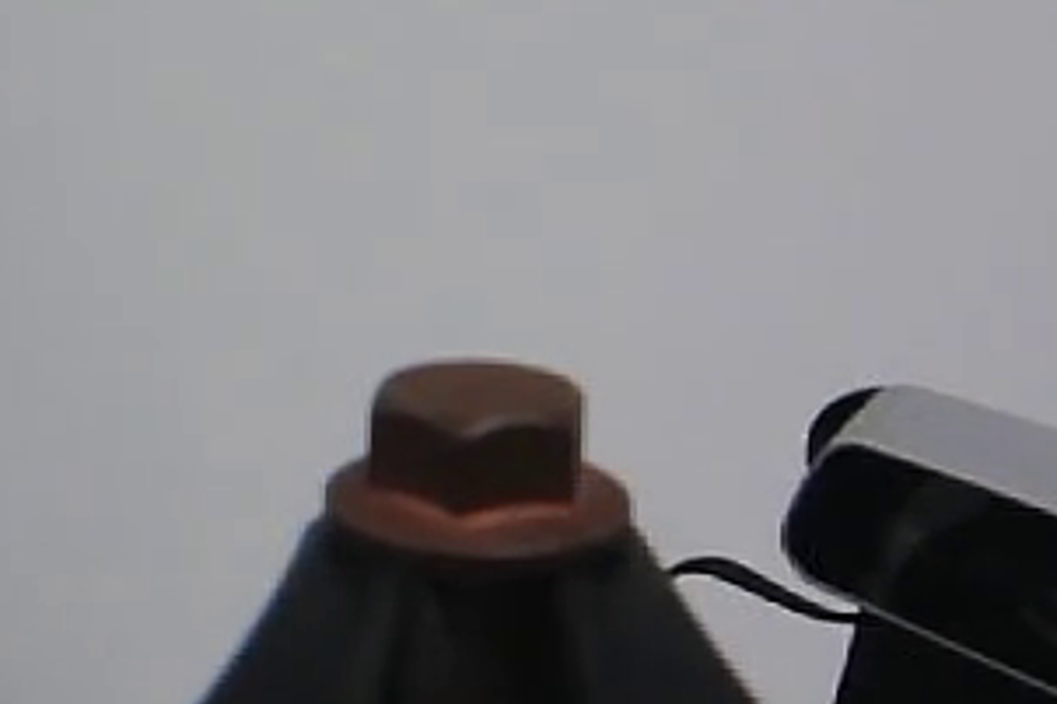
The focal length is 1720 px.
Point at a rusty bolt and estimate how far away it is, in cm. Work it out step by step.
Position in the image: (474, 450)
Edges: (369, 436), (582, 436)
Span in the image = 582 - 369 = 213 px
Actual span ~ 1.4 cm
Depth = focal length * actual span / span in the image = 1720 * 1.4 / 213 = 11.3 cm
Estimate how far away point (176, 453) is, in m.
0.777
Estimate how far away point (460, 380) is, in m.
0.113
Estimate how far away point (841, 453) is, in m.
0.216
